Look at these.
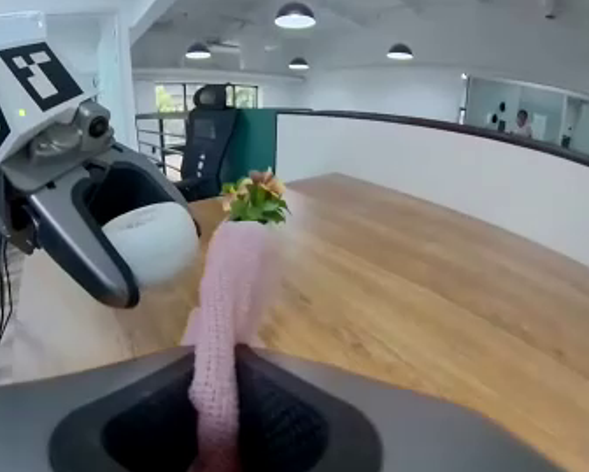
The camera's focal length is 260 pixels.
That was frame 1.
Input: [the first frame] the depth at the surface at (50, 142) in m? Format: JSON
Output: {"answer_m": 0.12}
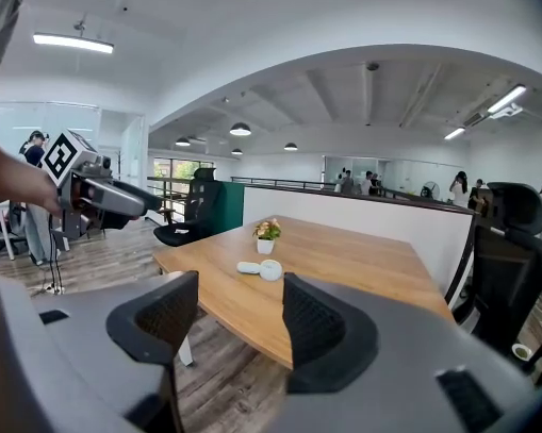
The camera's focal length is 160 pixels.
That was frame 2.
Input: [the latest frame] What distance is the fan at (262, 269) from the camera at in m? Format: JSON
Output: {"answer_m": 0.52}
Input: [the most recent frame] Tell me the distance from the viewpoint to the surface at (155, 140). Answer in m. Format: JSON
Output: {"answer_m": 4.16}
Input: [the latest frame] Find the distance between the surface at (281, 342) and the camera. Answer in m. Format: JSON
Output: {"answer_m": 0.31}
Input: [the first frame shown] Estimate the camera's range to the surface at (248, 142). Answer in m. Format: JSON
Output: {"answer_m": 1.43}
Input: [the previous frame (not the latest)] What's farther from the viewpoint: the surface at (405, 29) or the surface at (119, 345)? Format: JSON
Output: {"answer": "surface at (405, 29)"}
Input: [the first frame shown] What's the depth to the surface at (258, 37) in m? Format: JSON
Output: {"answer_m": 5.02}
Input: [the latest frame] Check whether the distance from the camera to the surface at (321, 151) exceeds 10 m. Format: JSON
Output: {"answer": false}
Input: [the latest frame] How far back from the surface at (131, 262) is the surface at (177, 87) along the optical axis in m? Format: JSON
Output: {"answer_m": 0.41}
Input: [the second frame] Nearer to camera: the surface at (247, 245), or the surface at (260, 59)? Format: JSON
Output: {"answer": "surface at (247, 245)"}
